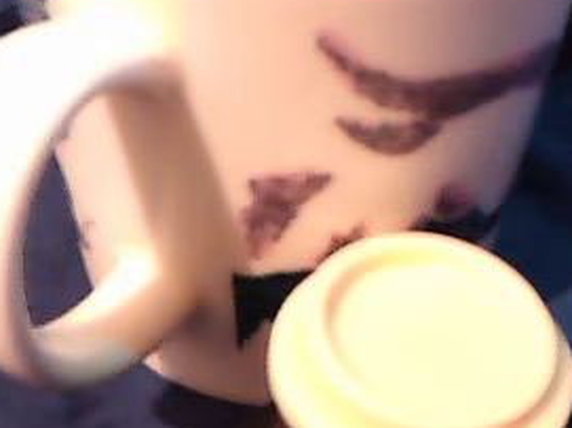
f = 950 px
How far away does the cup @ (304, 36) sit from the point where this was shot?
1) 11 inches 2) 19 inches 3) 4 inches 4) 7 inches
3) 4 inches
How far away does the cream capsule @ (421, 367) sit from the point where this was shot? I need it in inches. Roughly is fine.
4 inches
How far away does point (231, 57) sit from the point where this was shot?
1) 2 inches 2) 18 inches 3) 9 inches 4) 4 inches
4) 4 inches
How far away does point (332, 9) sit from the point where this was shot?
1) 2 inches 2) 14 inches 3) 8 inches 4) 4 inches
4) 4 inches
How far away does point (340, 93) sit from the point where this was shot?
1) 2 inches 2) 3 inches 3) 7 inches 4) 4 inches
4) 4 inches
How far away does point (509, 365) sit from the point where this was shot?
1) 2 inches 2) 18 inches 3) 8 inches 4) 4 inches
4) 4 inches
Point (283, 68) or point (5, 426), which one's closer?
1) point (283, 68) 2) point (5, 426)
1) point (283, 68)
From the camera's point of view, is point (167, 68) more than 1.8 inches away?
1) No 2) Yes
2) Yes
